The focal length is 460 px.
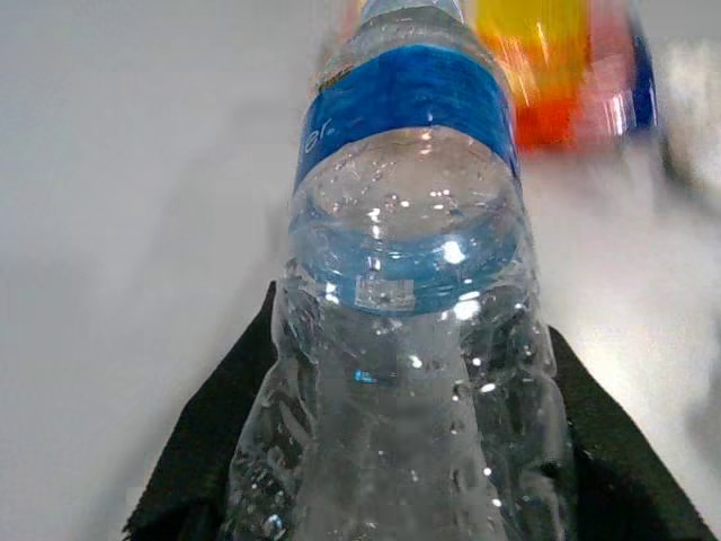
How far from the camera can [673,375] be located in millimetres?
159

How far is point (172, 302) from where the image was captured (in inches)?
7.58

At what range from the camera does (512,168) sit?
3.33 inches

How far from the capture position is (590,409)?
7.0 cm

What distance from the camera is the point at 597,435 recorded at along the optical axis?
0.066 meters

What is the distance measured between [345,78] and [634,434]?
0.081 metres

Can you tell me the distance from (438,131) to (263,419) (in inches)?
2.23

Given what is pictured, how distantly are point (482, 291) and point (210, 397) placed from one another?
4.6 cm

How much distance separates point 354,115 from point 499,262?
0.126ft

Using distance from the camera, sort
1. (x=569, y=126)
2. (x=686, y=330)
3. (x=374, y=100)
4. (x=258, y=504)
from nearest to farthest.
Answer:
(x=258, y=504) < (x=374, y=100) < (x=686, y=330) < (x=569, y=126)

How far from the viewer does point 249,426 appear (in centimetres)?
6.6

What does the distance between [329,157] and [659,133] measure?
7.99 inches

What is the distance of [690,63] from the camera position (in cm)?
22.6

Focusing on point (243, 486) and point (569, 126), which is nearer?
point (243, 486)

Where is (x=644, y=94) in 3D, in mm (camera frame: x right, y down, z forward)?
(131, -79, 210)

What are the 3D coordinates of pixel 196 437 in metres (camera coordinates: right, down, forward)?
(-0.024, 0.025, 0.065)

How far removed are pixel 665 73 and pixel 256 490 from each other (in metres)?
0.260

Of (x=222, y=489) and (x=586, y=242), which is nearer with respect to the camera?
(x=222, y=489)

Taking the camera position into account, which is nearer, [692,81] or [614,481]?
[614,481]

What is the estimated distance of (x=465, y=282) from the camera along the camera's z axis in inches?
2.85

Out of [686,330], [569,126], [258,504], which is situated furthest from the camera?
[569,126]

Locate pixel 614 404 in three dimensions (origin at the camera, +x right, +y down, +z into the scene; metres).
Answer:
(0.040, 0.022, 0.072)

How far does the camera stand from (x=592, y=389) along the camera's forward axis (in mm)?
73
